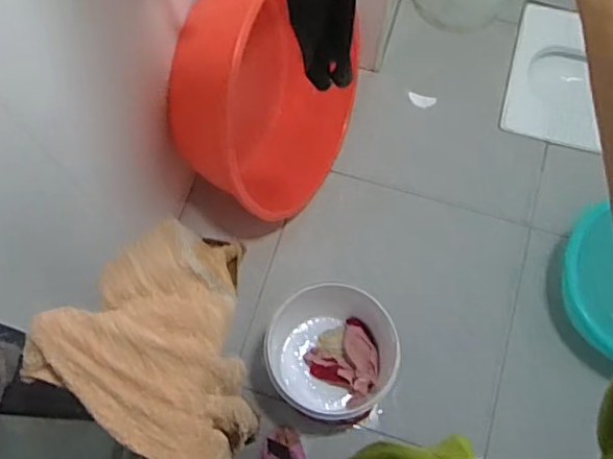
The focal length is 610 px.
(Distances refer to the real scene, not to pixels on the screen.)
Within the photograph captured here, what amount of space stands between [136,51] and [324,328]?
0.773 m

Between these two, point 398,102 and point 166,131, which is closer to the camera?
point 166,131

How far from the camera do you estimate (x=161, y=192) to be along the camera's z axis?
1224 millimetres

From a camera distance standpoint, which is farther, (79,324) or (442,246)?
(442,246)

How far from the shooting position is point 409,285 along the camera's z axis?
153.7cm

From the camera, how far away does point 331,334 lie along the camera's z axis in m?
1.476

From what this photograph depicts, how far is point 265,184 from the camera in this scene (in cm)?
164.1

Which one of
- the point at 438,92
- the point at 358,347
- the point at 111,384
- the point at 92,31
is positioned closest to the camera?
the point at 111,384

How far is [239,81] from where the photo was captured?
1559 mm

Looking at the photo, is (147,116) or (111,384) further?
(147,116)

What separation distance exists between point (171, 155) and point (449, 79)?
3.149ft

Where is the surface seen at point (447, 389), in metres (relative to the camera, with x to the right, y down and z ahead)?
(0.346, 0.394, 1.508)

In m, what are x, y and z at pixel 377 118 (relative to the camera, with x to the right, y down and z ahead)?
(0.235, -0.369, 2.022)

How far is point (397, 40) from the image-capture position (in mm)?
1886

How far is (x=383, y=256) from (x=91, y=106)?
86.2cm

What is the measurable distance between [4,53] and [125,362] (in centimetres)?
49.3

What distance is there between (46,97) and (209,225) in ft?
2.143

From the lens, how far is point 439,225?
1466 millimetres

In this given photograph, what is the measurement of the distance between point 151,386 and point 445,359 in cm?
115.4

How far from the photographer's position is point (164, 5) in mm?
1127

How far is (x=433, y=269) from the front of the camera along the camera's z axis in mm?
1491

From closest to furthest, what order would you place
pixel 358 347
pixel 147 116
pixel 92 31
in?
pixel 92 31 < pixel 147 116 < pixel 358 347

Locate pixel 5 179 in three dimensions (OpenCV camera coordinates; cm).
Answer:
(-40.4, -6.7, 79.3)
